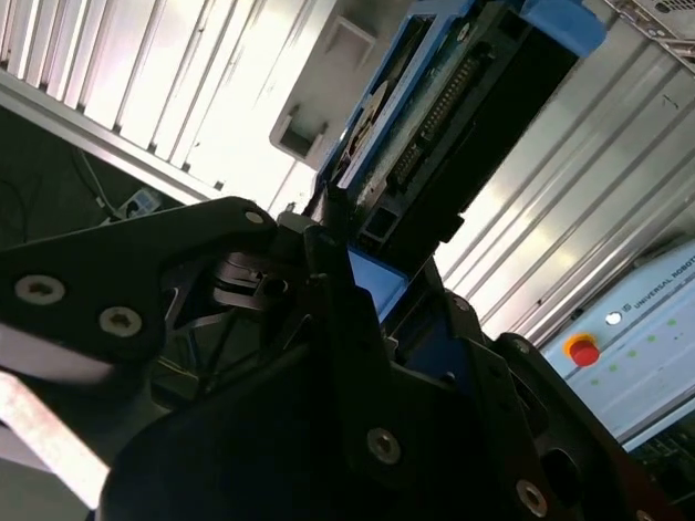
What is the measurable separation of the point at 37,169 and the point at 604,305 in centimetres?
158.8

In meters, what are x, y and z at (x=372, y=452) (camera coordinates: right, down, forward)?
(0.004, 0.027, 0.062)

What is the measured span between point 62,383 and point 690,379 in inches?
27.27

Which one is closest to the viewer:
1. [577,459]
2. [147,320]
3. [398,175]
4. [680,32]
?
[147,320]

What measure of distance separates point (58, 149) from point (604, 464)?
1621 mm

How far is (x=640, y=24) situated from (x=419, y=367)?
41.8 cm

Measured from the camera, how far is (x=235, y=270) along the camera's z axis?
0.346 feet

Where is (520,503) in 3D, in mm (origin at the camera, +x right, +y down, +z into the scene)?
(26, 37, 66)

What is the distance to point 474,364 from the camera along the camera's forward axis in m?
0.094

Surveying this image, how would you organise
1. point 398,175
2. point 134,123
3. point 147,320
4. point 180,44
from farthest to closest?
point 134,123
point 180,44
point 398,175
point 147,320

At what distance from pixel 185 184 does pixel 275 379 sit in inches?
17.96

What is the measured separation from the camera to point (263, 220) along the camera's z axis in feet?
0.362

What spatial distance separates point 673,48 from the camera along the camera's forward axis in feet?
1.217

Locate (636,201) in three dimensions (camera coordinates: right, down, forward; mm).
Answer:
(313, -63, 473)

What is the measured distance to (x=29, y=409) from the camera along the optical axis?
6.2 centimetres

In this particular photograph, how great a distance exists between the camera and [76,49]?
0.425 meters

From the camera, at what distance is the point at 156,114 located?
0.452 metres

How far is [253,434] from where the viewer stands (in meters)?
0.064

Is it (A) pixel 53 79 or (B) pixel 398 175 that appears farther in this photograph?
(A) pixel 53 79

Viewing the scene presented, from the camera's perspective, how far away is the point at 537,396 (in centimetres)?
10.7

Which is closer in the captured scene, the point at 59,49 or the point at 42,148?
the point at 59,49

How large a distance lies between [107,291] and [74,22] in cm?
47.1

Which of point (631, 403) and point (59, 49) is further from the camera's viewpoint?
point (631, 403)
